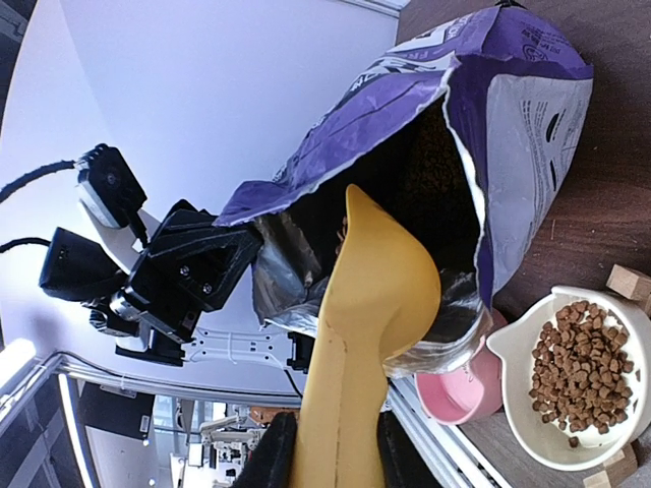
Q: Of the spot at pixel (x=371, y=288) and the spot at pixel (x=92, y=76), which sits deeper in the scene?
A: The spot at pixel (x=92, y=76)
Q: For this image, determine the depth of the spot at pixel (x=464, y=440).
A: 32.8cm
Q: Find the depth of the spot at pixel (x=195, y=475).
A: 323.7cm
Q: whats closer to the camera the spot at pixel (x=61, y=445) or the spot at pixel (x=589, y=184)
A: The spot at pixel (x=589, y=184)
Q: Checking: how far is the spot at pixel (x=217, y=381) from my camera right now?
A: 78.3cm
